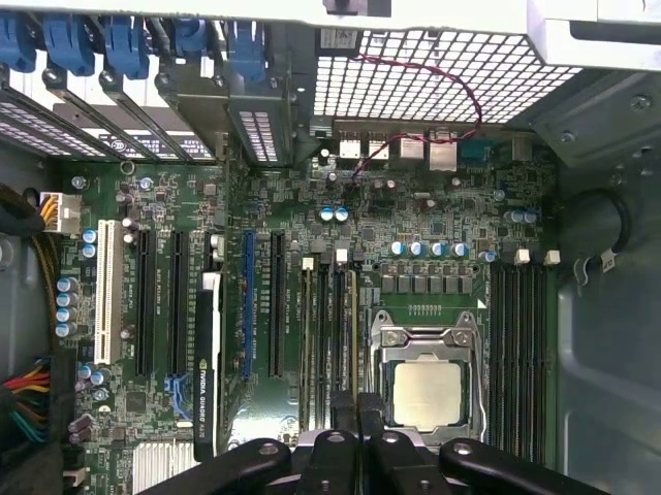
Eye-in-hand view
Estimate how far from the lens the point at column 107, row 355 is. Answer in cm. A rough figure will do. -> The point at column 107, row 355 sits about 24 cm away.
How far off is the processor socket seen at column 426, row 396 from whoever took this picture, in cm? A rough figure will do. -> I'd estimate 26 cm.
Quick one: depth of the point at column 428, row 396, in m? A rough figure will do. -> Roughly 0.26 m from the viewpoint.
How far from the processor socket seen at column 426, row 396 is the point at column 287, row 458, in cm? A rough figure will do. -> Around 18 cm.
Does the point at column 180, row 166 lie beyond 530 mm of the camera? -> No
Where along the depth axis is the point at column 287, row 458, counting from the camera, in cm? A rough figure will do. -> Depth: 10 cm.
